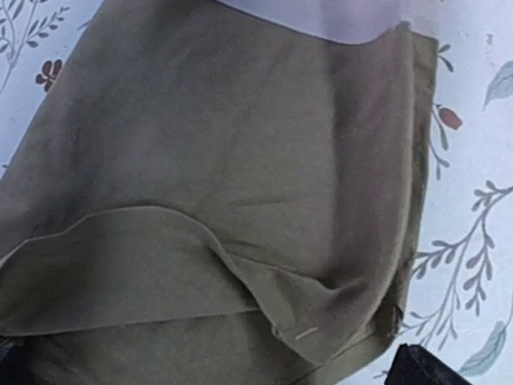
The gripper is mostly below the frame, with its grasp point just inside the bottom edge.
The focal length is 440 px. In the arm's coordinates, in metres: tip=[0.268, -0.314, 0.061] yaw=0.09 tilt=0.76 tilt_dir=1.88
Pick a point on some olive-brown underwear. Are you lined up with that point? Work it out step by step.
Olive-brown underwear: pixel (212, 198)
Spot straight below the gripper: (242, 343)
Error right in the image ≈ -0.010 m
Error up in the image ≈ 0.053 m
Image right, in the arm's axes = (cos(yaw), sin(yaw)) = (cos(0.09), sin(0.09)) = (0.996, 0.090)
Image up, in the arm's axes = (-sin(yaw), cos(yaw)) = (-0.090, 0.996)
Move = error right × image right + error up × image up = -0.010 × (0.996, 0.090) + 0.053 × (-0.090, 0.996) = (-0.015, 0.052) m
Target = tip + move = (0.268, -0.314) + (-0.015, 0.052) = (0.253, -0.262) m
Distance to move = √((-0.015)² + 0.052²) = 0.054 m
Lined up (within 0.02 m)? 0.054 ≥ 0.02, so no
